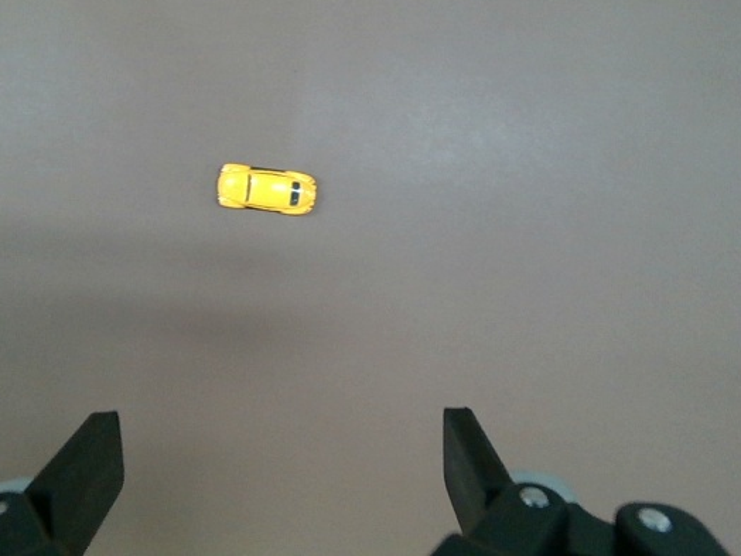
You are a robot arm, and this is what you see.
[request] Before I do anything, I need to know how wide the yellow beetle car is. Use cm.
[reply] 4.2
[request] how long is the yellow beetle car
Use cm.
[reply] 10.6
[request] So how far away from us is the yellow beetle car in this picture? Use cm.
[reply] 56.9
